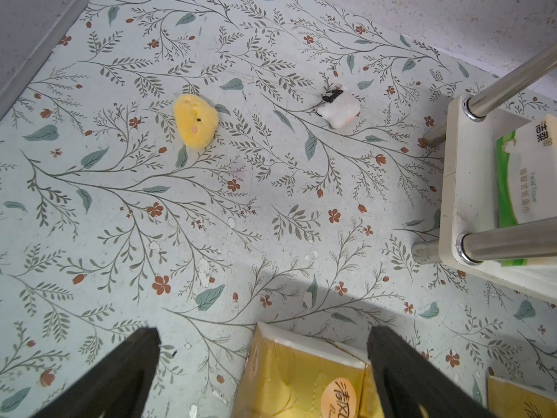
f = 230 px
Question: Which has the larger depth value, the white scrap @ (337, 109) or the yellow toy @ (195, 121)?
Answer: the white scrap

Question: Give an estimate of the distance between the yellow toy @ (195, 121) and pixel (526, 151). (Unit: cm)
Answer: about 33.1 centimeters

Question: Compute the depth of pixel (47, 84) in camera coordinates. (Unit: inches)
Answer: about 10.4 inches

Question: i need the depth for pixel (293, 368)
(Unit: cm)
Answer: about 16.9 centimeters

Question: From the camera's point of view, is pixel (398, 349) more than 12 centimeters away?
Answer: no

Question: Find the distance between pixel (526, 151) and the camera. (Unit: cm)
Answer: about 23.1 centimeters

